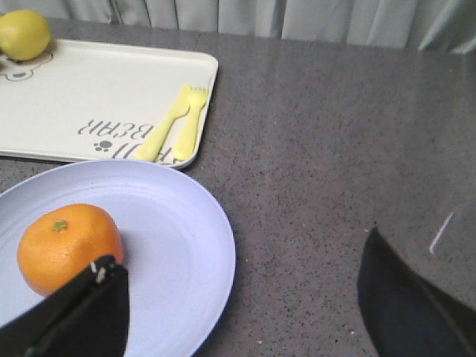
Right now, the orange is 19.9 cm from the gripper tips.
